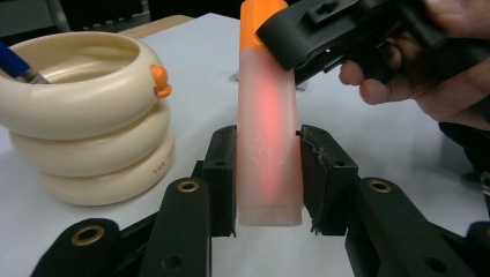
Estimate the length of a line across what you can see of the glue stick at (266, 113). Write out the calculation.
True span ≈ 2.1 cm
Endpoints: (238, 113), (296, 113)
Span in pixels = 296 - 238 = 58 px
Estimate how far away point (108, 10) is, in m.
2.145
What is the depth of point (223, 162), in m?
0.075
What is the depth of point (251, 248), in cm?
17.2
